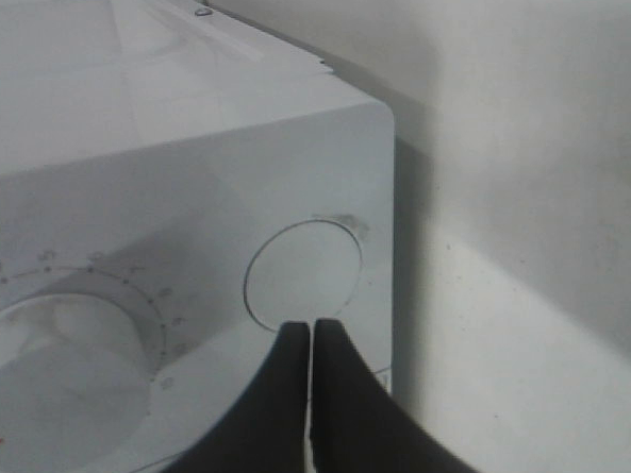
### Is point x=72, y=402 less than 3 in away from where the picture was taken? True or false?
false

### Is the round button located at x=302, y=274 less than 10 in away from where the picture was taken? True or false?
true

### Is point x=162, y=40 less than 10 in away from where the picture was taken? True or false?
true

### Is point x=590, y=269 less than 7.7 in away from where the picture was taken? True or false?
true

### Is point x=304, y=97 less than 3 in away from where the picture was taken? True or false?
false

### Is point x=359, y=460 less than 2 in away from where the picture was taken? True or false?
false

